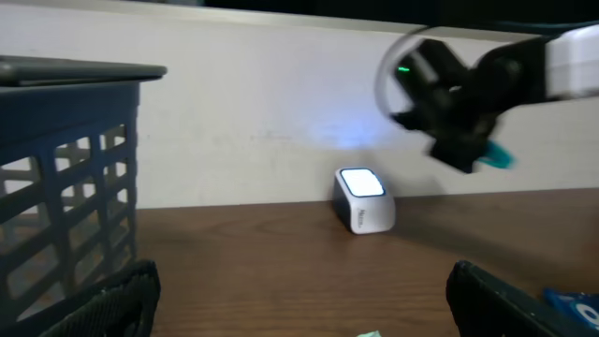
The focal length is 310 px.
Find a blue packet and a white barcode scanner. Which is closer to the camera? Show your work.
Blue packet: at (577, 304), depth ≈ 35.9 cm
White barcode scanner: at (362, 201), depth ≈ 53.5 cm
Depths: 35.9 < 53.5
Closer: blue packet
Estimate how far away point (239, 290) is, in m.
0.399
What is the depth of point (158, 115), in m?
0.562
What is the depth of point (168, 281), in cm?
40.8
